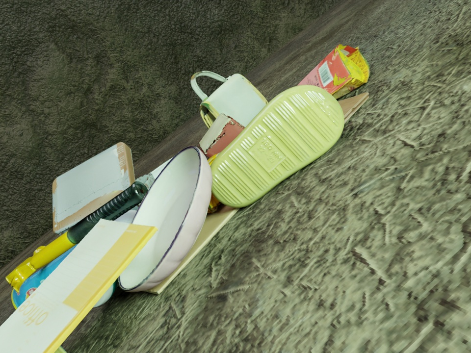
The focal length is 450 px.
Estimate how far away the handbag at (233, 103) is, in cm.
104.2
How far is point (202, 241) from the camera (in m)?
0.615
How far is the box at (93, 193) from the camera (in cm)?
85.6
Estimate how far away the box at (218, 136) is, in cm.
86.1
